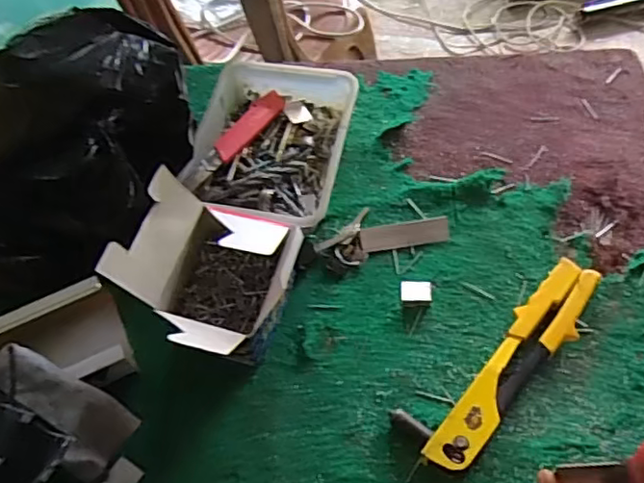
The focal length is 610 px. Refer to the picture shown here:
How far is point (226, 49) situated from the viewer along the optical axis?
1.114 metres

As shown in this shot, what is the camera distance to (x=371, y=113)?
29.90 inches

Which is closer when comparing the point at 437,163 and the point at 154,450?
the point at 154,450

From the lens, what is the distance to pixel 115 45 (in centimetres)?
61.3

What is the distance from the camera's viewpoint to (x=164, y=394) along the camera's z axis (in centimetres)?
59.6

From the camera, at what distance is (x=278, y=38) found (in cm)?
91.3

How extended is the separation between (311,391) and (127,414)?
0.169 metres

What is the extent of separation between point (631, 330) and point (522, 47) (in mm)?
1353

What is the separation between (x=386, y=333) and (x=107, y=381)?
272 mm

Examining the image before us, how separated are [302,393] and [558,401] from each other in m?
0.237

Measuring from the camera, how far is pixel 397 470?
53.7cm

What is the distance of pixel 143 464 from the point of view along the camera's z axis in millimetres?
557

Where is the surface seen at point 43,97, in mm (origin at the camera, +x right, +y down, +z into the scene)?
(-262, -135, 573)

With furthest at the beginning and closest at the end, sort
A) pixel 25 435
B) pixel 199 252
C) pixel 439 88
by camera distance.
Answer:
pixel 439 88 → pixel 199 252 → pixel 25 435

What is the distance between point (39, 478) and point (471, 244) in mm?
457

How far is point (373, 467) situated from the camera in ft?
1.770

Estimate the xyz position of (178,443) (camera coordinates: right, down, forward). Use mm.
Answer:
(-134, 189, 569)

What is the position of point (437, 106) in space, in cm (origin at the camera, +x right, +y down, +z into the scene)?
(14.5, -16.9, 76.2)

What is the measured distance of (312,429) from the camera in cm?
56.2

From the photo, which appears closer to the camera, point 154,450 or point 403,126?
point 154,450

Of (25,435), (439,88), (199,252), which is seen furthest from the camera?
(439,88)

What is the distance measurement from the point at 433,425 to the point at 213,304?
23.8 cm

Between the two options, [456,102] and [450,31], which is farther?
[450,31]
